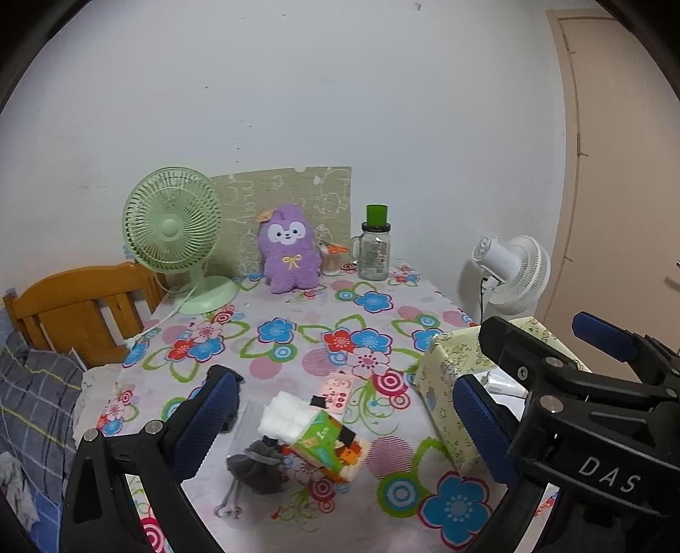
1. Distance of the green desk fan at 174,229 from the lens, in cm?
Approximately 39 cm.
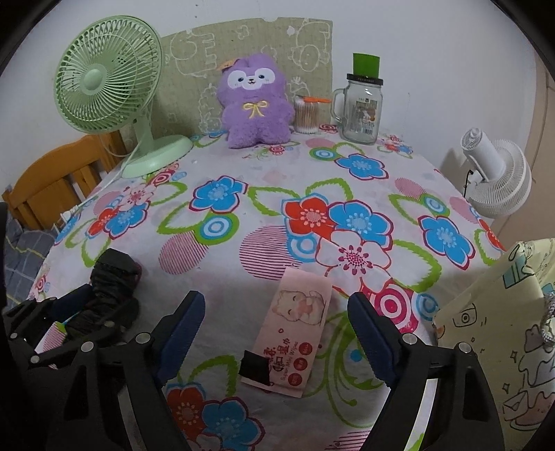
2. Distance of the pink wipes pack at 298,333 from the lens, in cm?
Approximately 13 cm.
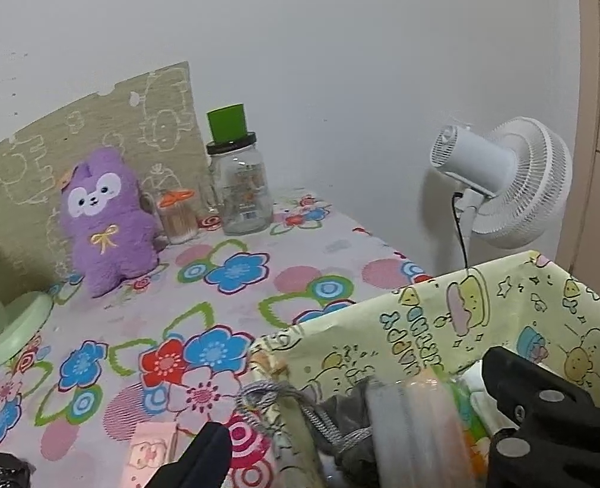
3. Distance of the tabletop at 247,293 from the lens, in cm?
Approximately 40 cm.
